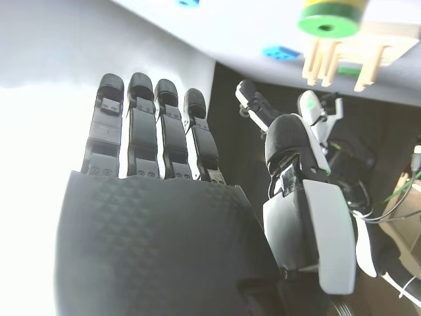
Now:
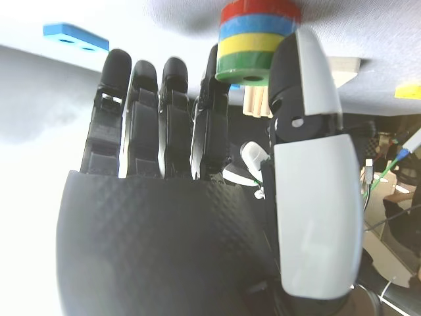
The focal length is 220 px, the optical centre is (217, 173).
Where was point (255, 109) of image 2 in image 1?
[316, 70]
